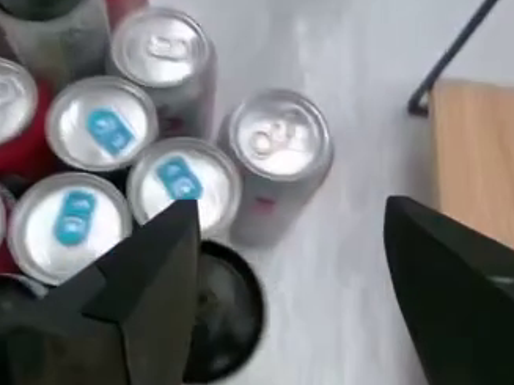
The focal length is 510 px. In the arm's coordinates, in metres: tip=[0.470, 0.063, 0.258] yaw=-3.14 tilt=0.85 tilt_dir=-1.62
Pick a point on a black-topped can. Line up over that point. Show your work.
Black-topped can: pixel (214, 308)
Where the gripper would land: (253, 316)
Offset right in the image ≈ -0.016 m
Offset up in the image ≈ 0.003 m
Image right, in the arm's axes = (cos(yaw), sin(yaw)) = (cos(-3.14), sin(-3.14)) = (-1.000, -0.002)
Image up, in the arm's axes = (-sin(yaw), cos(yaw)) = (0.002, -1.000)
Move = offset right · image right + offset up · image up = -0.016 · (-1.000, -0.002) + 0.003 · (0.002, -1.000) = (0.016, -0.003) m
Goal = tip + move = (0.470, 0.063) + (0.016, -0.003) = (0.486, 0.060) m
Distance to move = √(0.016² + (-0.003)²) = 0.016 m
Lined up to begin with (within 0.02 m)? 0.016 < 0.02, so yes
